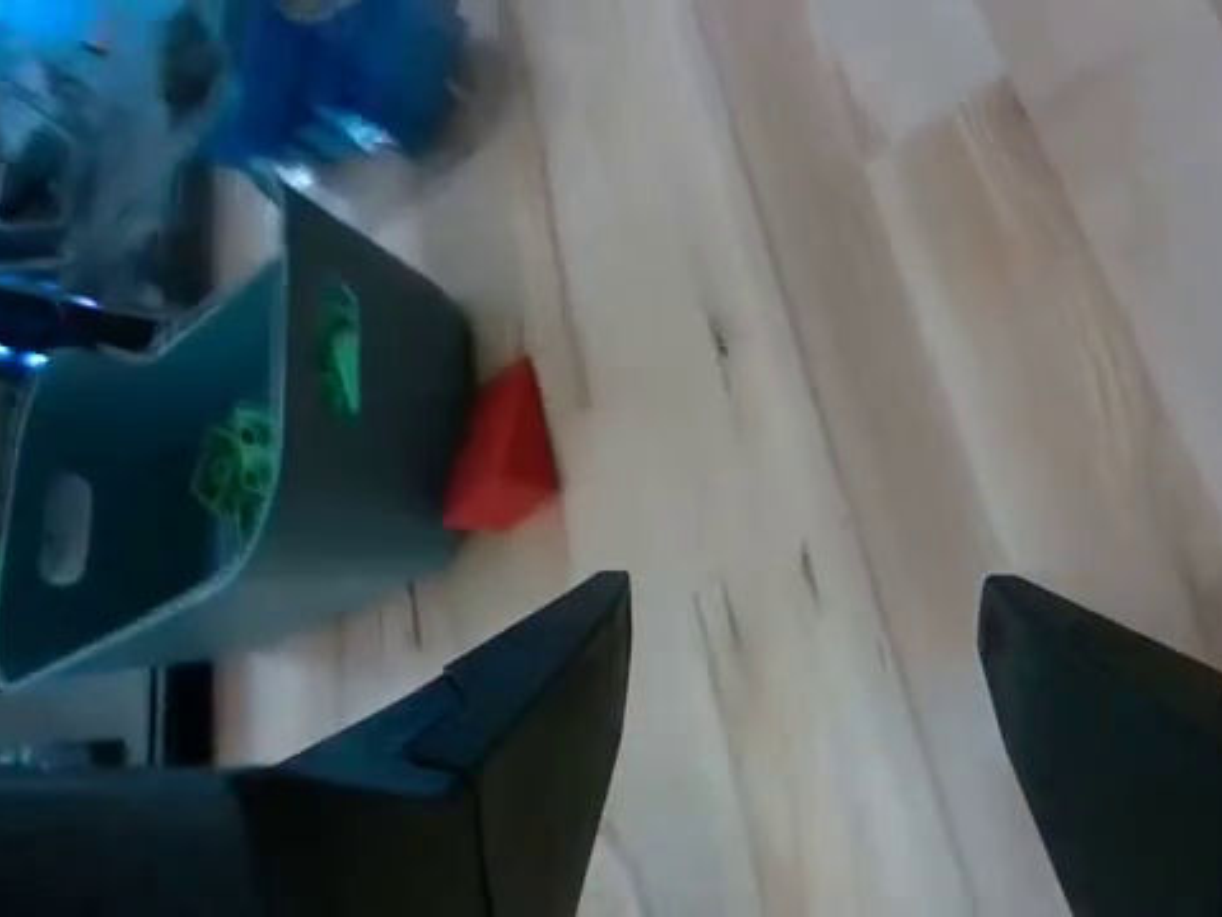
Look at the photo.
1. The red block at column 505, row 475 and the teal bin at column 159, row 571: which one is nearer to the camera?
red block
